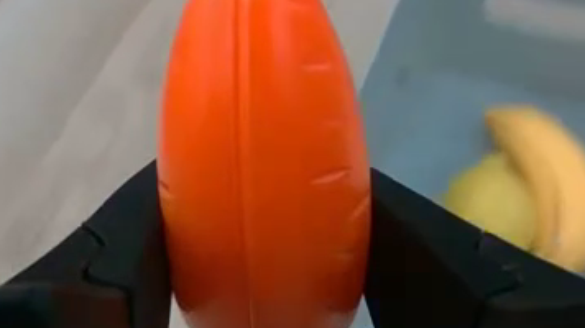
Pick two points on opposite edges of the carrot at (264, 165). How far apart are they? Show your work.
True span ≈ 3.0 cm
Edge pixels: (158, 165), (367, 165)
Span in the image = 367 − 158 = 209 px
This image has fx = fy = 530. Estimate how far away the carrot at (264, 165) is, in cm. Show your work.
Depth = focal length × true span ÷ span in the image = 530 × 3.0 ÷ 209 = 7.6 cm
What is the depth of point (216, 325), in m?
0.080
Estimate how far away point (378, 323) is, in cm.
8.8
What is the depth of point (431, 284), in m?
0.071
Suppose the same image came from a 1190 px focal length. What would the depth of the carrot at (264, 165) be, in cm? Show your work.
Depth = focal length × true span ÷ span in the image = 1190 × 3.0 ÷ 209 = 17.1 cm
